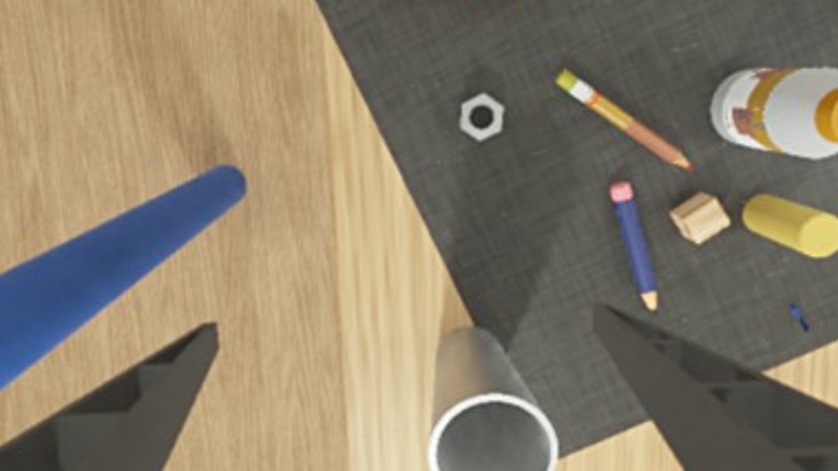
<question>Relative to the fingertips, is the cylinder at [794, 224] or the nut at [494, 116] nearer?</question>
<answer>The nut is the closer one.</answer>
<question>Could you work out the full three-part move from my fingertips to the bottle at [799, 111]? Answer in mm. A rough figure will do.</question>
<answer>Head 213mm right, 33mm up and 195mm forward.</answer>
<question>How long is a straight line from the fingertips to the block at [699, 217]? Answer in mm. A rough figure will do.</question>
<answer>roughly 323mm</answer>
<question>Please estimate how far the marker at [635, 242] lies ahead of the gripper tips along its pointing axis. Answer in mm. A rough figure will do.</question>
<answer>263mm from the fingertips.</answer>
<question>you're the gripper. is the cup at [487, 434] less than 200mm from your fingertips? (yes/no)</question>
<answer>No.</answer>
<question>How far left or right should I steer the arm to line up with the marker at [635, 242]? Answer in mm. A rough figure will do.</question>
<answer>161mm right or so.</answer>
